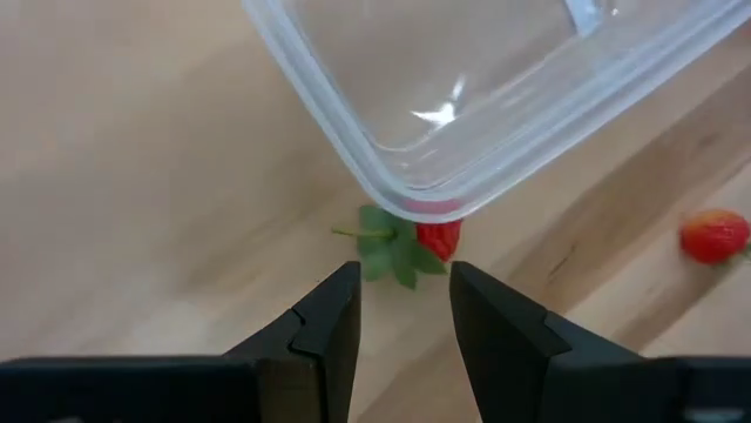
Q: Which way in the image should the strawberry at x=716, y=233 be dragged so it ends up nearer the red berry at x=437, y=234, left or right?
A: left
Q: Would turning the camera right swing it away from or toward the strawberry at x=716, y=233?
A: toward
